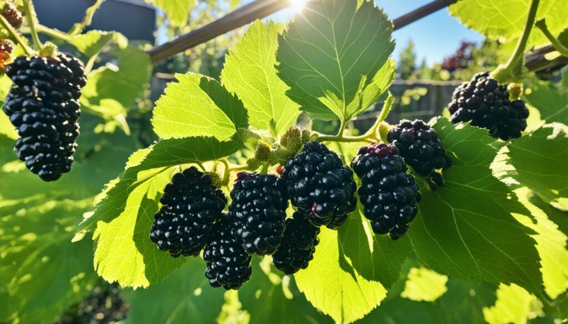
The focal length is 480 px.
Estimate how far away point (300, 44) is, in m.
0.147
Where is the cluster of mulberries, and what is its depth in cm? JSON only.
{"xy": [270, 204], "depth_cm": 14.2}
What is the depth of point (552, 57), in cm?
22.2
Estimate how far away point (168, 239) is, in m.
0.151
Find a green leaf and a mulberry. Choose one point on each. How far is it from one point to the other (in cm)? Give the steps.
Green leaf: pixel (473, 217), depth ≈ 15.5 cm
Mulberry: pixel (386, 189), depth ≈ 13.5 cm
Gap in the image plane ≈ 3.4 cm
Depth gap = 15.5 - 13.5 = 2.0 cm
Distance = √(gap in the image plane² + depth gap²) = √(3.4² + 2.0²) = 3.9 cm
